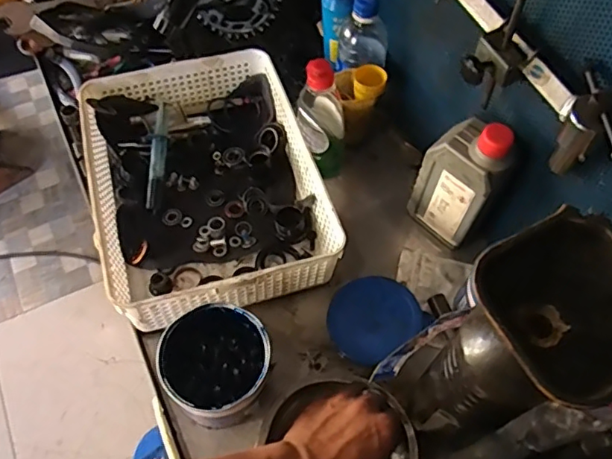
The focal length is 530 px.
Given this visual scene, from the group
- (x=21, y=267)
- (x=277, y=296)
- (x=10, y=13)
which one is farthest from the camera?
(x=21, y=267)

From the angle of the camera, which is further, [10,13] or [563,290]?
[10,13]

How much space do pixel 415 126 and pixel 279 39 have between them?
24.2 cm

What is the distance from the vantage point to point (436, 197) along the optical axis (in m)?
0.597

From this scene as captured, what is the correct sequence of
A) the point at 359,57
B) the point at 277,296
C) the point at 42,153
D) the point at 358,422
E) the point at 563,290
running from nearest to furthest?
the point at 563,290, the point at 358,422, the point at 277,296, the point at 359,57, the point at 42,153

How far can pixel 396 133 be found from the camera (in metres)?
0.726

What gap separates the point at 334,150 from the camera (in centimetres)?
68.1

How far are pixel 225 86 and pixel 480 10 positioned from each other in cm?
36.5

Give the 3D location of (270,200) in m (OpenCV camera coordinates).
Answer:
(-0.044, -0.037, 0.672)

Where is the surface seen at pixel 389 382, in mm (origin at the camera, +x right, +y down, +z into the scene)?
(91, 166, 578)

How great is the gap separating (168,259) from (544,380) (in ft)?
1.501

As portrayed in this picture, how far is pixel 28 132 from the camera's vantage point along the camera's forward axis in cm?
177.0

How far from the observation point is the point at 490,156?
511mm

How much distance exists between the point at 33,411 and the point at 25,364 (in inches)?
5.30

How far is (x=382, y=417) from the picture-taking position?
461 millimetres

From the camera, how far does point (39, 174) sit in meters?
1.720

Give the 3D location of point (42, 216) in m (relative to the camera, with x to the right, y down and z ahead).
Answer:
(-0.805, -0.040, 1.627)

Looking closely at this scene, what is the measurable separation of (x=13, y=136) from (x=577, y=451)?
1.847 meters

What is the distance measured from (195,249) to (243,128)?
0.675 feet

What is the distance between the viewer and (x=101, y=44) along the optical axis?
2.205 feet

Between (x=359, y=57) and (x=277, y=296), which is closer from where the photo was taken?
(x=277, y=296)

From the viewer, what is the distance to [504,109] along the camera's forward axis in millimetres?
540
